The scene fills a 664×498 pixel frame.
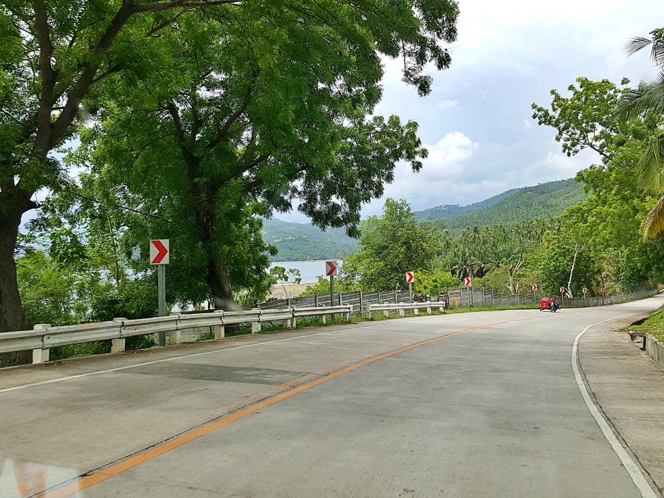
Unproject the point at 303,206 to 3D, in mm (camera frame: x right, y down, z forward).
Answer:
(-1213, -1803, 23203)

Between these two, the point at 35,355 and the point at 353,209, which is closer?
the point at 35,355

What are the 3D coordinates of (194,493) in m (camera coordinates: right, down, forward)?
(-1.00, 1.78, 4.02)

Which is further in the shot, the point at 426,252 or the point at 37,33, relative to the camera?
the point at 426,252

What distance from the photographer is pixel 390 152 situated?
25181mm

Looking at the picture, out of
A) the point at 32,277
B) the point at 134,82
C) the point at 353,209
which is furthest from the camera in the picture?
the point at 353,209

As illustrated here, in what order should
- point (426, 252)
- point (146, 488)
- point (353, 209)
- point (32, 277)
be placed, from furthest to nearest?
point (426, 252) → point (353, 209) → point (32, 277) → point (146, 488)

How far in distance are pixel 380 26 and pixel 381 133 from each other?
44.4 ft

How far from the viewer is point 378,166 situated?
80.6 ft

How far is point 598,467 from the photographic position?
16.0ft

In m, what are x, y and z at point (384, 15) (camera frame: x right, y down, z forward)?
(1.12, -4.95, 11.51)

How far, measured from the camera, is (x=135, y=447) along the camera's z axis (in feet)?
16.8

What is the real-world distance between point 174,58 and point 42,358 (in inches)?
358

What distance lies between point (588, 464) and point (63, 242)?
58.3 ft

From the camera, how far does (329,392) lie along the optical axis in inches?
310

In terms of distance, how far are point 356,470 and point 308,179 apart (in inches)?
695

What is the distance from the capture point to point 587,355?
570 inches

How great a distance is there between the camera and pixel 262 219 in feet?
86.1

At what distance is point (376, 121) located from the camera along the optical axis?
25.3m

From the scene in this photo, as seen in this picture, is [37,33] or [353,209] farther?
[353,209]

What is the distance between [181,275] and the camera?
1991 centimetres

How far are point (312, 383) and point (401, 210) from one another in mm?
43631

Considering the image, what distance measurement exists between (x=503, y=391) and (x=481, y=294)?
1956 inches
